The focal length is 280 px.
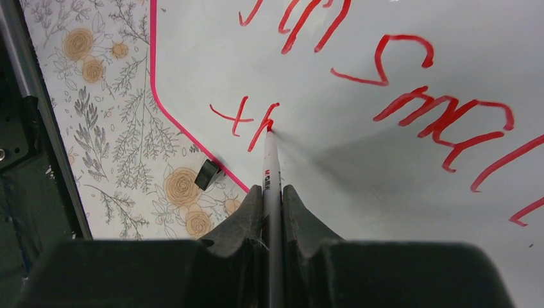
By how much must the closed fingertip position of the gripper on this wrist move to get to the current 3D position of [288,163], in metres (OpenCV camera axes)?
(0.010, -0.014, 0.046)

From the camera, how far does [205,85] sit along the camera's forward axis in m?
0.21

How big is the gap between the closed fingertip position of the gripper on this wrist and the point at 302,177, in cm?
4.9

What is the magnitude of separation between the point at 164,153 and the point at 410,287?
290mm

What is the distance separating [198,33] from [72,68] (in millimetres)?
227

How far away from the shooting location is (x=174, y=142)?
0.29 m

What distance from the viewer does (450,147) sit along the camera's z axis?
125 mm

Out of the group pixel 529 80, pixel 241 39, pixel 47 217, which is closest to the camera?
pixel 529 80

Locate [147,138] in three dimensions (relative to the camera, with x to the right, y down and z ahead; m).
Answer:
(-0.135, -0.020, 0.294)

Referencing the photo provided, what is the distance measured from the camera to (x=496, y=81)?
104mm

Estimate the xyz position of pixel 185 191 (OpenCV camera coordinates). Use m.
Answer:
(-0.091, 0.035, 0.281)

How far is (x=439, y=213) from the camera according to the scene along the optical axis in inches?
5.67

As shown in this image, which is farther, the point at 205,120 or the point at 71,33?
the point at 71,33

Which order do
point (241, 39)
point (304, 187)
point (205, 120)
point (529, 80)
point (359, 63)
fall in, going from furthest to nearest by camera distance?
1. point (205, 120)
2. point (304, 187)
3. point (241, 39)
4. point (359, 63)
5. point (529, 80)

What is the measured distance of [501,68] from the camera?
0.333 ft

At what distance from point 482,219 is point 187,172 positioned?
0.793ft

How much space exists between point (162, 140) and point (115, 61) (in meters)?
0.11

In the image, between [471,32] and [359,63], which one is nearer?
[471,32]

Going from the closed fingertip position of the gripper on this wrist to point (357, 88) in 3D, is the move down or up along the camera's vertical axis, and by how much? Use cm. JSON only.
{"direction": "up", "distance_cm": 5.3}

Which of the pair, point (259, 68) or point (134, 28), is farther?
point (134, 28)

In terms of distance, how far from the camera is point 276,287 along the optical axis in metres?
0.08

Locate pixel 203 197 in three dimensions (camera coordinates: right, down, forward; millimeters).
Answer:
(-71, 41, 277)

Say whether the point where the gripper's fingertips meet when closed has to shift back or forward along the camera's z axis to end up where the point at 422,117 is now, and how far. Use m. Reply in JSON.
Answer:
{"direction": "back", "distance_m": 0.023}

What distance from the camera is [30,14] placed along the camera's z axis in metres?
0.34

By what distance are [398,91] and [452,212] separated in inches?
2.69

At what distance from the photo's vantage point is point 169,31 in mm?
202

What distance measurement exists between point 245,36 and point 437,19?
0.10 metres
